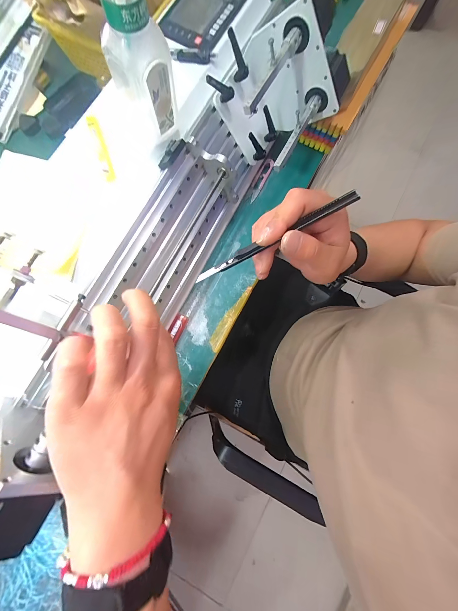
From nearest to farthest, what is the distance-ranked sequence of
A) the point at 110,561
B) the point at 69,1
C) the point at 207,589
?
the point at 110,561 < the point at 69,1 < the point at 207,589

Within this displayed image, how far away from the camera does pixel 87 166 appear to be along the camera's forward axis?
312mm

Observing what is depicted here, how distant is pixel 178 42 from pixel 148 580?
23.87 inches

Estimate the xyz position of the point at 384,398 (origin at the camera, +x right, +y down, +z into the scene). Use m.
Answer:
(0.148, 0.088, 0.225)

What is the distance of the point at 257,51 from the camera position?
33.3cm

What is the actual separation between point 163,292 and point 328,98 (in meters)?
0.380

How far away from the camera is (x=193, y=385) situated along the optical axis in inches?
15.72

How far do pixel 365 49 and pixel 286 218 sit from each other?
494 mm

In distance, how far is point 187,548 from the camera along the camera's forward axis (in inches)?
37.14

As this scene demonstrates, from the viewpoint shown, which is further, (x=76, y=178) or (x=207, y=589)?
(x=207, y=589)

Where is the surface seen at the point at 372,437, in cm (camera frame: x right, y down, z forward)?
(13.8, 12.7, 22.7)

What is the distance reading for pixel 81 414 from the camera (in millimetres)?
149

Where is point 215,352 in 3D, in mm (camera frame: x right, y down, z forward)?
(-23, 81, 410)

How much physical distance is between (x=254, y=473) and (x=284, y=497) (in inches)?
2.76

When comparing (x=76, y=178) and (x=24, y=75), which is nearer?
(x=76, y=178)

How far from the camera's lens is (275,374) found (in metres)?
0.464

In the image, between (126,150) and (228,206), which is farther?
(228,206)

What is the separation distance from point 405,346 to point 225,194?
0.334 meters

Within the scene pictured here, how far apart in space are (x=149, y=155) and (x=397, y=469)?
0.450 metres

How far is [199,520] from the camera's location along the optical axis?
0.977 m

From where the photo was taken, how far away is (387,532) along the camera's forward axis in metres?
0.185

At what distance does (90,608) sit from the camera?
0.470 ft

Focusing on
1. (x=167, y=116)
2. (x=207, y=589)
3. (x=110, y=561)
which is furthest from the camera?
(x=207, y=589)
